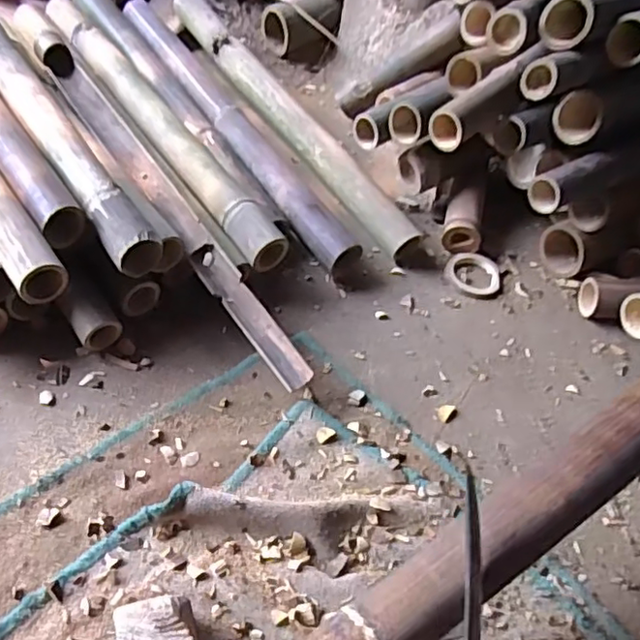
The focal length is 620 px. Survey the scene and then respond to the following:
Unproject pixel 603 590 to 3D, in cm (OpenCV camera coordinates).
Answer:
(28.9, 28.1, 65.5)

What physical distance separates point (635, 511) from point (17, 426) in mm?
698

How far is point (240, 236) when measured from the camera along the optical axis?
80.6cm

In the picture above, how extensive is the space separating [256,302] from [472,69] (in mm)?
409

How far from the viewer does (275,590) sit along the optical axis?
58.6 centimetres

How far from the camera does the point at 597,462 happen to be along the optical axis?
0.558 meters

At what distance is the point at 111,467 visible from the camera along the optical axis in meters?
0.639

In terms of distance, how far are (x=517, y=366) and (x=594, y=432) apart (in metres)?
0.255

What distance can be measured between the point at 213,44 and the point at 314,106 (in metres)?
0.200

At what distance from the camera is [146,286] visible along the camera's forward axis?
2.488 feet

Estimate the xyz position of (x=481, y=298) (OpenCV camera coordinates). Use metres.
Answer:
(0.213, -0.023, 0.898)

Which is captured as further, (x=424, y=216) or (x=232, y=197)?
(x=424, y=216)

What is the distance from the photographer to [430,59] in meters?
1.017

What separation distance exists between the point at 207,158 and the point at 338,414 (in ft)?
1.296

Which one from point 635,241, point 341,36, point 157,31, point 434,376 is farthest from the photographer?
point 341,36

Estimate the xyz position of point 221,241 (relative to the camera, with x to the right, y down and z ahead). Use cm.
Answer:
(-12.9, -9.7, 79.8)

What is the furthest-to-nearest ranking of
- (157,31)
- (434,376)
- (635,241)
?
1. (157,31)
2. (635,241)
3. (434,376)

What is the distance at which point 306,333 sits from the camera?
818 mm

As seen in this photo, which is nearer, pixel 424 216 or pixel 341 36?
pixel 424 216

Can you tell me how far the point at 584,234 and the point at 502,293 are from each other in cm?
12.0

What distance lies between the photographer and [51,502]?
600 millimetres

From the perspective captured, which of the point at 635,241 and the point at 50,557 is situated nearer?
the point at 50,557

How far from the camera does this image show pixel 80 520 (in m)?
0.593
